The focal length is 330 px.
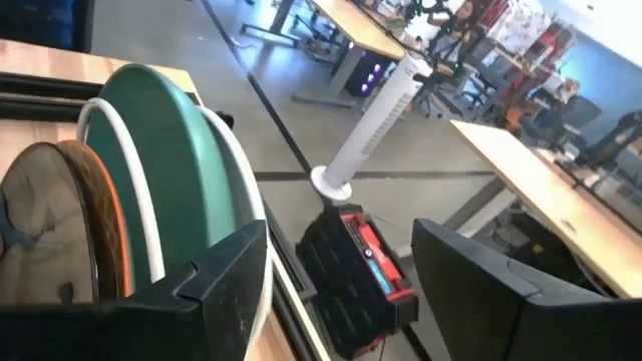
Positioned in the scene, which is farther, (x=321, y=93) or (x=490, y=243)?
(x=321, y=93)

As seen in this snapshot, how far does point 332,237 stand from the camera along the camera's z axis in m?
1.305

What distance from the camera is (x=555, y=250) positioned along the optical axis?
1687mm

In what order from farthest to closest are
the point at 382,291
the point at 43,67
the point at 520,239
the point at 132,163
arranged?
1. the point at 520,239
2. the point at 382,291
3. the point at 43,67
4. the point at 132,163

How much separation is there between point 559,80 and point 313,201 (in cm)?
359.9

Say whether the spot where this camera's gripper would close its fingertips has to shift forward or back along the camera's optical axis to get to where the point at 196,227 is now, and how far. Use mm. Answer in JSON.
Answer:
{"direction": "forward", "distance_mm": 46}

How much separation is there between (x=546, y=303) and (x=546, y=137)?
4715 millimetres

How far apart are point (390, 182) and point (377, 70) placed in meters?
1.281

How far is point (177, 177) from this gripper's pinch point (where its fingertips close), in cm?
10.2

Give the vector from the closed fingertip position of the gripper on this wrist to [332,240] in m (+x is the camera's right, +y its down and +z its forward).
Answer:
(0.041, 0.231, 1.196)

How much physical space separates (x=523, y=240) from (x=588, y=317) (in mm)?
2058

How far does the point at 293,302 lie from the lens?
39.4 cm

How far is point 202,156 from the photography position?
165 millimetres

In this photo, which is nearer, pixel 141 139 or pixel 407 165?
pixel 141 139

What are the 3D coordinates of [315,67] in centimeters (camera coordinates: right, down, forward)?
(-4.4, -115.4, 342.1)

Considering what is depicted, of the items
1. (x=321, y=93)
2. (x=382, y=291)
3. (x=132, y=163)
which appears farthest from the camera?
(x=321, y=93)

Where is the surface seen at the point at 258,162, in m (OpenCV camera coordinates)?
(-0.357, -0.086, 1.903)

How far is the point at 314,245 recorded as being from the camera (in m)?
1.391

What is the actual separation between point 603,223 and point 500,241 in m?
0.480

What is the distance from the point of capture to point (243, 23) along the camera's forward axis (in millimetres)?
3312

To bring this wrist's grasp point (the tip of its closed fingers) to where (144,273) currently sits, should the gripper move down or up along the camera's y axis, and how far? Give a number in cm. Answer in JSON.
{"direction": "down", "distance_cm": 2.7}

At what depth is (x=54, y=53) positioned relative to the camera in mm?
521

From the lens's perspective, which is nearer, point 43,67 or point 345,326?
point 43,67

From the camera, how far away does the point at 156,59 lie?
85.80 inches

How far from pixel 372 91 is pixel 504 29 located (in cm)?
199.7

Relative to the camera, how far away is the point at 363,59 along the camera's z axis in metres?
2.988

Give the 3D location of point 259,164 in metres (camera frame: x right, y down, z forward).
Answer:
(-0.350, -0.074, 1.893)
